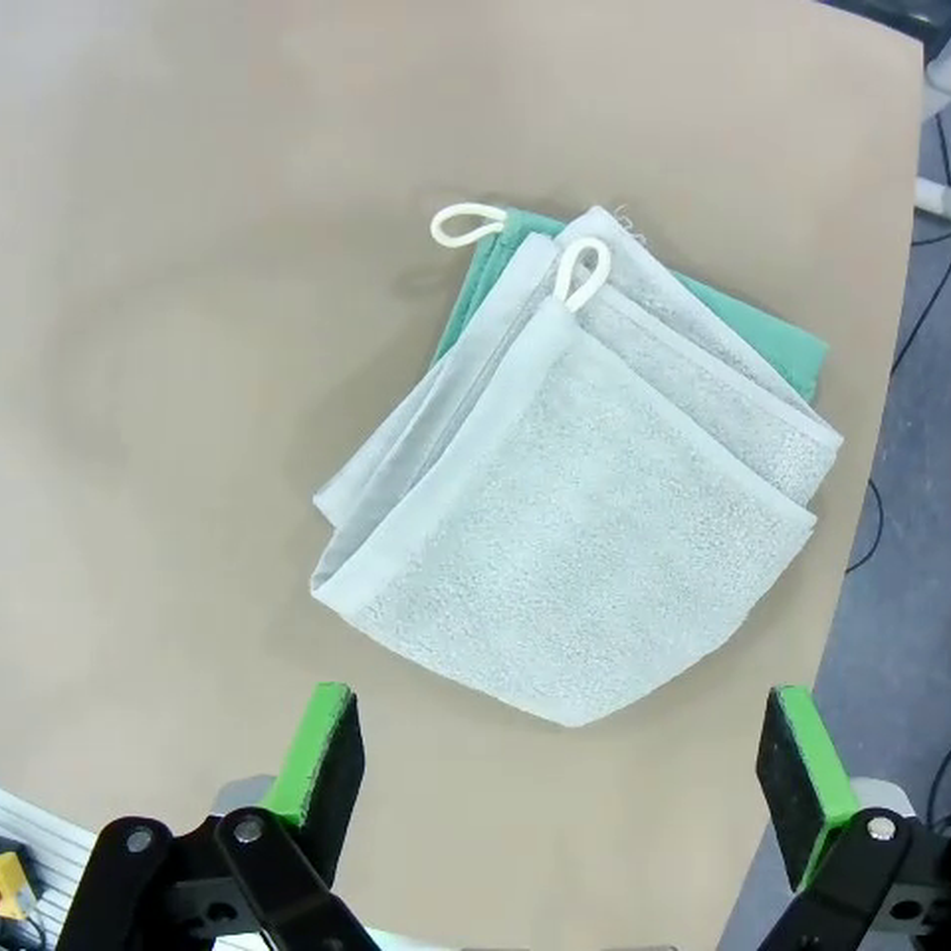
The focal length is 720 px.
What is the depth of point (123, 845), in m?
0.080
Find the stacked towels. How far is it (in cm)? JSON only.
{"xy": [585, 537], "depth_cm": 30.3}
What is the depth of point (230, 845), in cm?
8.3
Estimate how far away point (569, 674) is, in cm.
31.7
